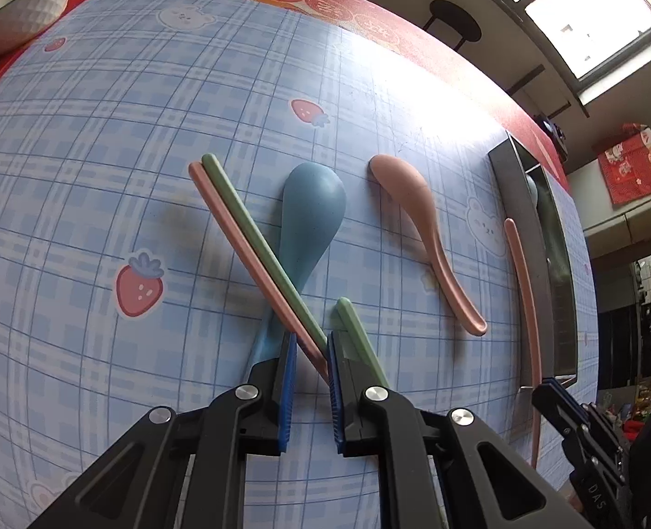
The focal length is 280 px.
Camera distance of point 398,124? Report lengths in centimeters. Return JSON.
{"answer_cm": 22.1}
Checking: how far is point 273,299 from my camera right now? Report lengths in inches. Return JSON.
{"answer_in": 4.8}
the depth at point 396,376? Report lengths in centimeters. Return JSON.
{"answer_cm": 15.4}
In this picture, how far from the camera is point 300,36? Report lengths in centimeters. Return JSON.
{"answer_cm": 21.3}
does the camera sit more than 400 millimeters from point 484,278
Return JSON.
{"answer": false}
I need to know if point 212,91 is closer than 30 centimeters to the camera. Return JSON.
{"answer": true}
